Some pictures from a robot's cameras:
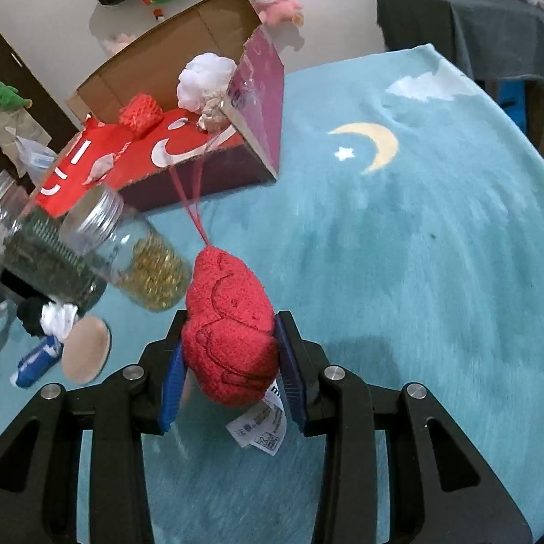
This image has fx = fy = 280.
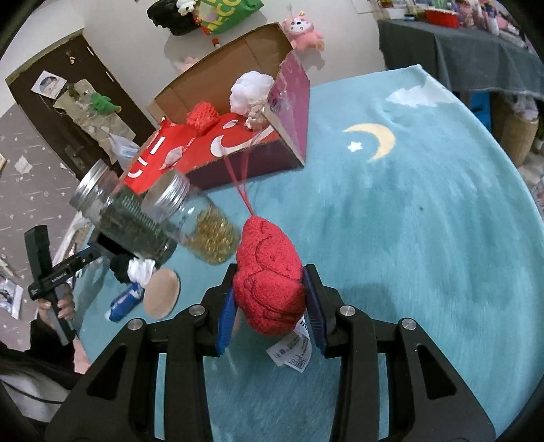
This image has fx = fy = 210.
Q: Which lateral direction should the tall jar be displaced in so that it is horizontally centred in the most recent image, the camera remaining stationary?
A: Right.
